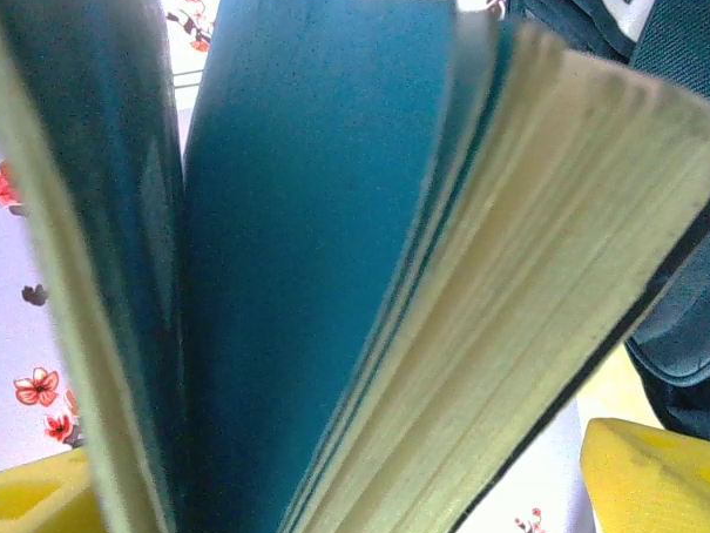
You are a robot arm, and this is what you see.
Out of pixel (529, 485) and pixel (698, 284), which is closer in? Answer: Of pixel (529, 485) and pixel (698, 284), the shallower in depth is pixel (698, 284).
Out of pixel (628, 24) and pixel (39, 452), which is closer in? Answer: Of pixel (628, 24) and pixel (39, 452), the shallower in depth is pixel (628, 24).
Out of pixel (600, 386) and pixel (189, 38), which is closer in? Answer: Of pixel (600, 386) and pixel (189, 38), the shallower in depth is pixel (600, 386).
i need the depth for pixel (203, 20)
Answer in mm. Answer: From where the picture was taken, pixel (203, 20) is about 534 mm away.
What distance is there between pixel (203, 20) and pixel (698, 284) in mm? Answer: Going straight from pixel (203, 20) to pixel (698, 284) covers 555 mm.
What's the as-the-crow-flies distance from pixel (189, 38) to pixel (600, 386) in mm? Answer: In the real scene, pixel (189, 38) and pixel (600, 386) are separated by 622 mm, point to point.
